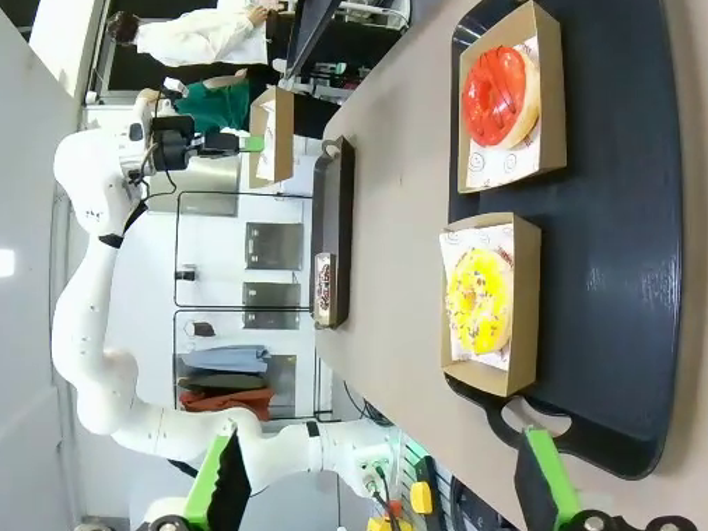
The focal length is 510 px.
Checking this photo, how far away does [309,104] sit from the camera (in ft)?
9.80

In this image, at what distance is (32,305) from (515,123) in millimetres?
3779

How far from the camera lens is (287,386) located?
4381 millimetres

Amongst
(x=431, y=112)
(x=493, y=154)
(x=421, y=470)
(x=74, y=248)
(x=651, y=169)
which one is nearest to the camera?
(x=651, y=169)

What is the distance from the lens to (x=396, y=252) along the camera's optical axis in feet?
2.37

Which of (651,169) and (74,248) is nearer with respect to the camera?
(651,169)

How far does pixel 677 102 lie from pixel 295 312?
4.30 metres

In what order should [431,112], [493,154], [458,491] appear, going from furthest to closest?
[458,491]
[431,112]
[493,154]

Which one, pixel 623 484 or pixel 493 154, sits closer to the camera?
pixel 623 484

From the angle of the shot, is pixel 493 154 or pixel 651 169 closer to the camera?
pixel 651 169

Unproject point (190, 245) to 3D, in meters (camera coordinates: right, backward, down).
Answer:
(-1.403, -4.229, -0.187)

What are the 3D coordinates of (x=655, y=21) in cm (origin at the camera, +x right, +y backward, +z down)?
(19.2, -26.2, -16.3)

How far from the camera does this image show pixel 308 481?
4.24 m

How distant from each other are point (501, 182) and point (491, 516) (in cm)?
50.6

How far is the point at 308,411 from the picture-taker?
4.42 m

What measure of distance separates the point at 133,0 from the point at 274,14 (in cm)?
245.5

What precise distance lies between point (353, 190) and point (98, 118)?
412.5 centimetres

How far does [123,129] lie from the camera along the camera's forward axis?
74.2 centimetres

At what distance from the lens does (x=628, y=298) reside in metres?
0.29

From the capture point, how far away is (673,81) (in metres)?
0.25

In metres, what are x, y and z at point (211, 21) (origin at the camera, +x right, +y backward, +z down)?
(-0.686, -2.197, -1.181)

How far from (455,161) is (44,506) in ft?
12.82

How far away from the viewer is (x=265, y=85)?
2.96 metres
